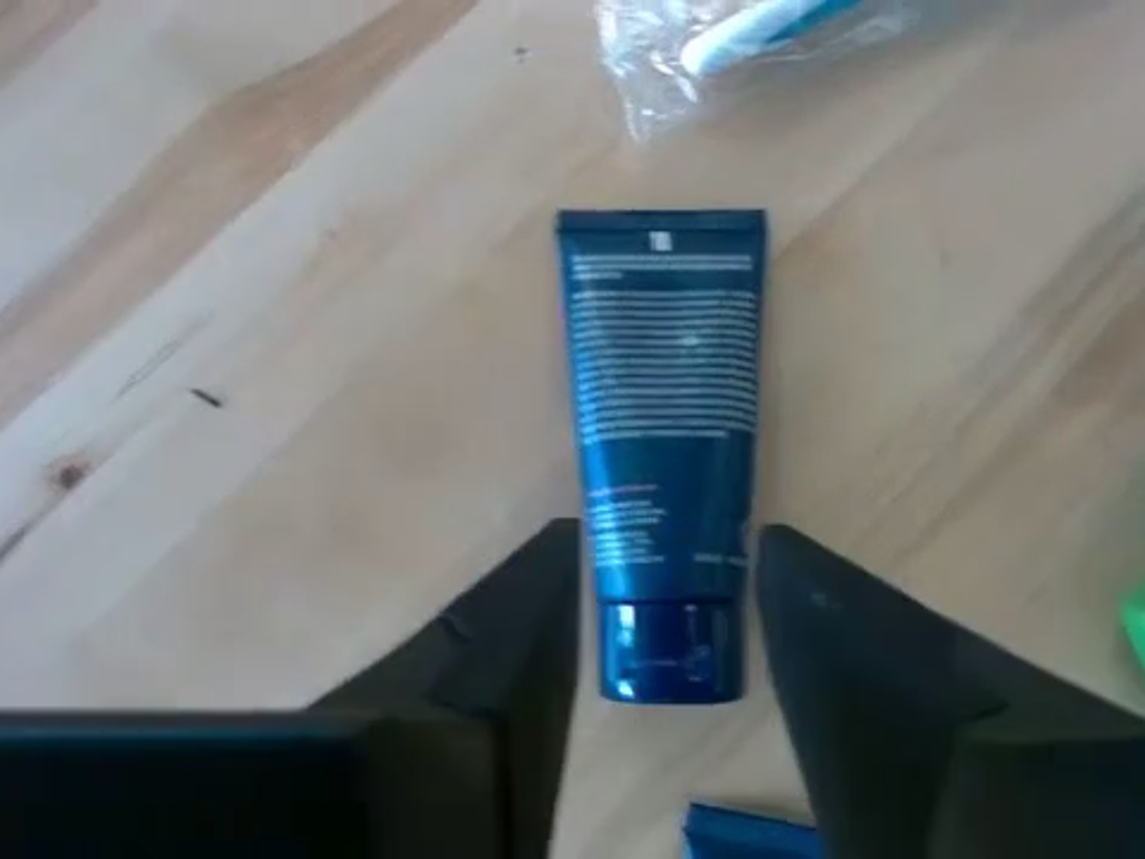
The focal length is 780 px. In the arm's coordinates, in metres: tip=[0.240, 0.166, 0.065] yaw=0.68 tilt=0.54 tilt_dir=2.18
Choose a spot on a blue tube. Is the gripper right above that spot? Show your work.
Blue tube: at (661, 442)
Spot straight below the gripper: (652, 573)
Offset right in the picture ≈ 0.002 m
Offset up in the picture ≈ 0.024 m
Picture right, in the arm's axes = (cos(yaw), sin(yaw)) = (cos(0.68), sin(0.68)) = (0.778, 0.629)
Picture up, in the arm's axes = (-sin(yaw), cos(yaw)) = (-0.629, 0.778)
Move = offset right × picture right + offset up × picture up = 0.002 × (0.778, 0.629) + 0.024 × (-0.629, 0.778) = (-0.014, 0.020) m
Target = tip + move = (0.240, 0.166) + (-0.014, 0.020) = (0.226, 0.186) m
Length of the move = √((-0.014)² + 0.020²) = 0.024 m
Lined up (within 0.02 m)? 0.024 ≥ 0.02, so no
